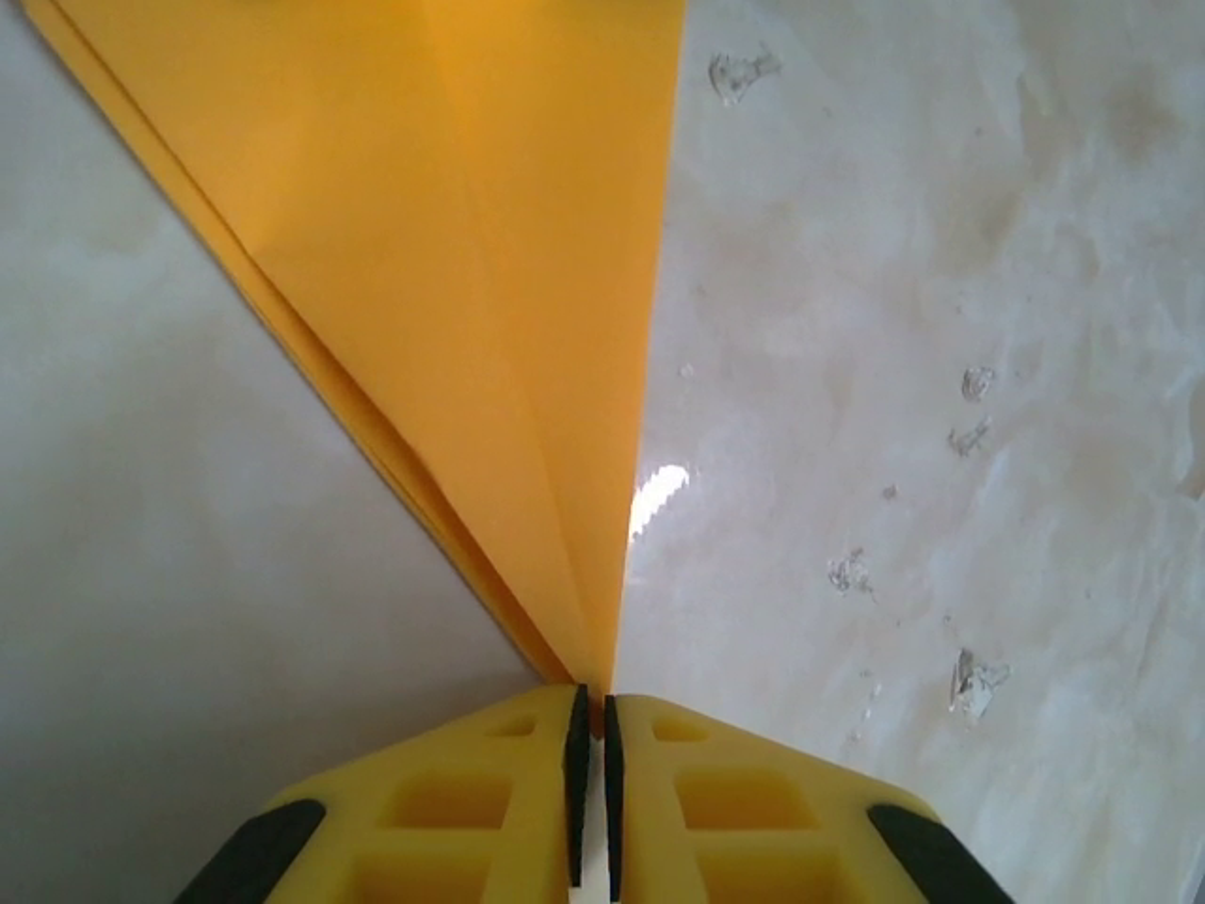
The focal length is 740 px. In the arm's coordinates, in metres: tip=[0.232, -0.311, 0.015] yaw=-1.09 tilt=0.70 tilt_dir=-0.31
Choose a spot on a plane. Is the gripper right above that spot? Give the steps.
Plane: pixel (471, 285)
Where the gripper would land: (586, 723)
Gap right in the picture ≈ -0.017 m
Gap up in the picture ≈ 0.055 m
Picture right, in the arm's axes = (cos(yaw), sin(yaw)) = (cos(-1.09), sin(-1.09)) = (0.462, -0.887)
Picture up, in the arm's axes = (-sin(yaw), cos(yaw)) = (0.887, 0.462)
Move = gap right · picture right + gap up · picture up = -0.017 · (0.462, -0.887) + 0.055 · (0.887, 0.462) = (0.041, 0.040) m
New position = tip + move = (0.232, -0.311) + (0.041, 0.040) = (0.273, -0.271) m
Length of the move = √(0.041² + 0.040²) = 0.057 m
Lined up (within 0.02 m)? 0.057 ≥ 0.02, so no
